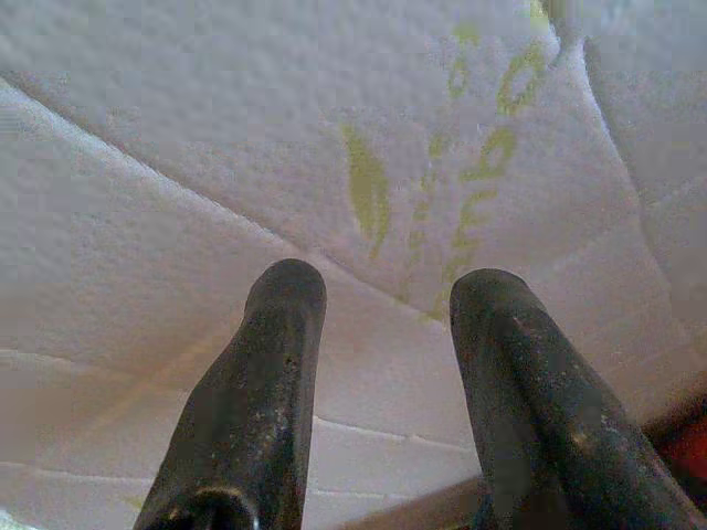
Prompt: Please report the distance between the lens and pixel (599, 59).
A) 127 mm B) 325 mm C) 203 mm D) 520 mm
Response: A)

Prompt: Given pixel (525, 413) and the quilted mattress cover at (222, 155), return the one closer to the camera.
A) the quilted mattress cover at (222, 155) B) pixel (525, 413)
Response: B)

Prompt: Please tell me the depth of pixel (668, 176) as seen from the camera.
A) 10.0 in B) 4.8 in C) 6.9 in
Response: C)

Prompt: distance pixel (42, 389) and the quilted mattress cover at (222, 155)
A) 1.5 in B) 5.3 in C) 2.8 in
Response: B)

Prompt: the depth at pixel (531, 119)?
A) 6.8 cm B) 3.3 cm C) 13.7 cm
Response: C)

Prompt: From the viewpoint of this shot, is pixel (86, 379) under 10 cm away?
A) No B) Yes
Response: A)

